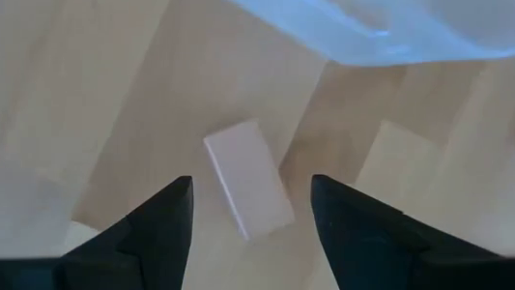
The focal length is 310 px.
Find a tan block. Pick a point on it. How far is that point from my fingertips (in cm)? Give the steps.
Where the fingertips would meet: pixel (251, 194), depth: about 10.9 cm
Tan block: pixel (249, 191), depth: about 17.7 cm
Ahead = object depth - fingertip depth = 17.7 - 10.9 = 6.8 cm
Right of the fingertips: about 0.5 cm
Down from the fingertips: about 1.0 cm
Total distance = sqrt(ahead^2 + right^2 + down^2) = sqrt(6.8^2 + 0.5^2 + 1.0^2) = 6.9 cm
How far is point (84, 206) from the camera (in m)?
0.17
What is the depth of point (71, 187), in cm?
16.4
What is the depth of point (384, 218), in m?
0.07
